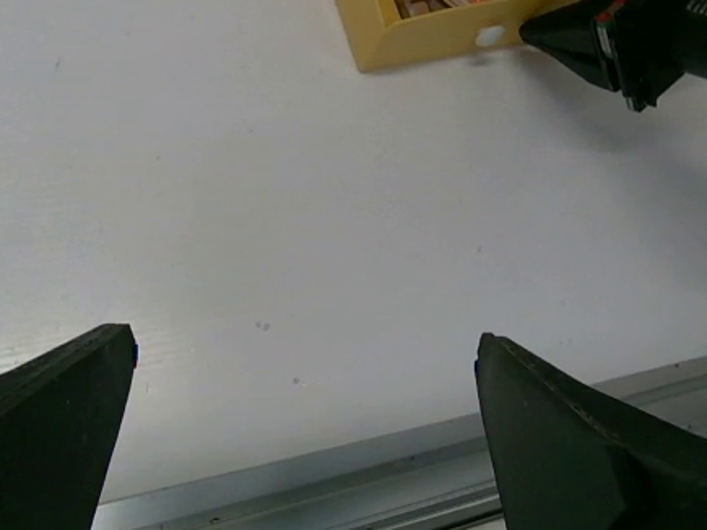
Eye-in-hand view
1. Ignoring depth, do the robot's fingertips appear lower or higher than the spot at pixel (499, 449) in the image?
In the image, the robot's fingertips appear higher than the spot at pixel (499, 449).
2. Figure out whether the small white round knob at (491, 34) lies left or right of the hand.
For the small white round knob at (491, 34), it's right.
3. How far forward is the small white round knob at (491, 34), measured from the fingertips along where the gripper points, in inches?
It's 13.2 in.
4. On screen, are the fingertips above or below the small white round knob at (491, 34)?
The fingertips appear below the small white round knob at (491, 34) in the image.
